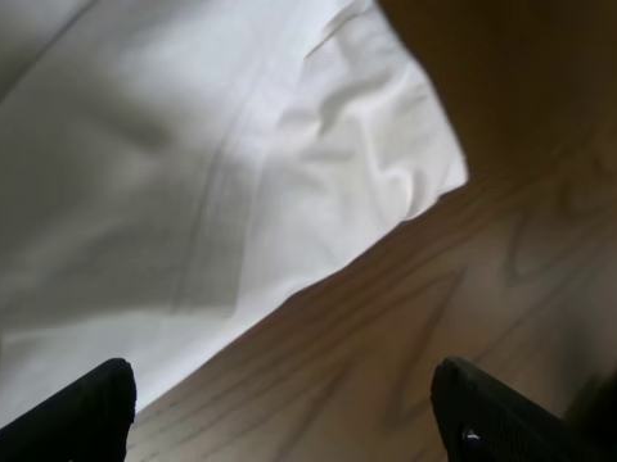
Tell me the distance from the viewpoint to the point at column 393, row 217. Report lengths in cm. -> 20.6 centimetres
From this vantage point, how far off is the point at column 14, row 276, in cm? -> 12.1 centimetres
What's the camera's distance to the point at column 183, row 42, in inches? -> 5.4 inches
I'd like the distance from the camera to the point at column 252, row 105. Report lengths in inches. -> 6.3 inches
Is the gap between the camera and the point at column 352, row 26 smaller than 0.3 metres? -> yes
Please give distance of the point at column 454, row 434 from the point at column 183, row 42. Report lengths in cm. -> 13.6 centimetres
